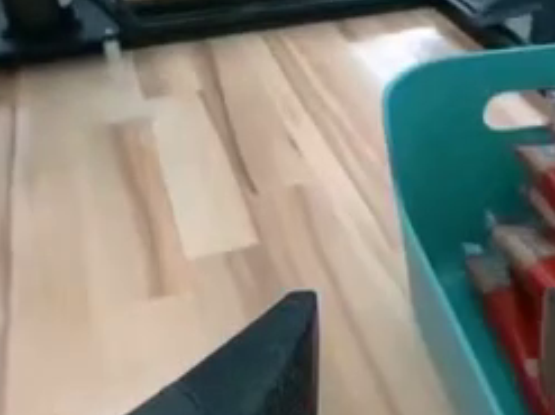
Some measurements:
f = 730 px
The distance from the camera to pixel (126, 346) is 36.8 centimetres.
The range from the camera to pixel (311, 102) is 57.0 centimetres.
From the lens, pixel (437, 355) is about 31.9 centimetres away.
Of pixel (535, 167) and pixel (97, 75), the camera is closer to pixel (535, 167).
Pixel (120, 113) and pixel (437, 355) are 34.8 centimetres apart.
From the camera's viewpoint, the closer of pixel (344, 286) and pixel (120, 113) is pixel (344, 286).
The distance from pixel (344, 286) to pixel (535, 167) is 12.8 centimetres.
